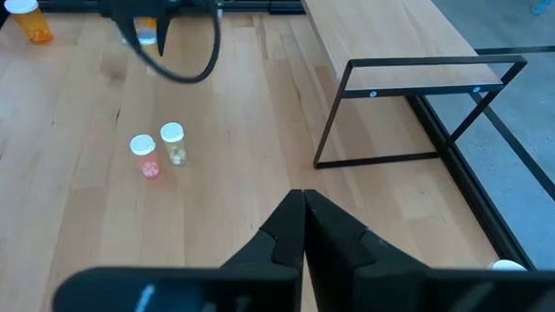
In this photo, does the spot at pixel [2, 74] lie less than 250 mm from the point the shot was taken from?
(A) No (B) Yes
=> (A) No
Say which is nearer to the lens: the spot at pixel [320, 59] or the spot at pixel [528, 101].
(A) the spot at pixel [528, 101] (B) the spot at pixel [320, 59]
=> (B) the spot at pixel [320, 59]
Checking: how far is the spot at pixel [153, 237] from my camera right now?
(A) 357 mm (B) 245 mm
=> (A) 357 mm
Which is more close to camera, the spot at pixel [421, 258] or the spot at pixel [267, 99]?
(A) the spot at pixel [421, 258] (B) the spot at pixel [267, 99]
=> (A) the spot at pixel [421, 258]
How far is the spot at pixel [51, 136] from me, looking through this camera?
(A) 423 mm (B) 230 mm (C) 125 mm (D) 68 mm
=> (A) 423 mm
